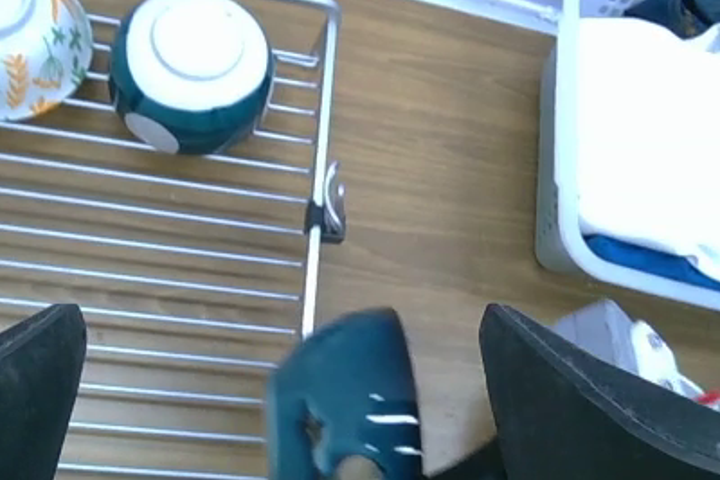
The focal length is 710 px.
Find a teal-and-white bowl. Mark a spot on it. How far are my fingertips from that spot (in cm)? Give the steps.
Where the fingertips would meet: pixel (280, 322), depth ≈ 14.9 cm
Teal-and-white bowl: pixel (191, 62), depth ≈ 44.6 cm
Forward = object depth − fingertip depth = 44.6 − 14.9 = 29.7 cm
Right of the fingertips ≈ -6.9 cm
Down from the fingertips ≈ -12.7 cm
Total distance = √(forward² + right² + down²) = √(29.7² + (-6.9)² + (-12.7)²) = 33.0 cm
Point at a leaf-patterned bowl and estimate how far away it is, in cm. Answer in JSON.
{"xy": [0, 40], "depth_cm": 43.5}
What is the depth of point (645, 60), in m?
0.534
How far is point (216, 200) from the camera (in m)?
0.535
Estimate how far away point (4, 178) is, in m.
0.502
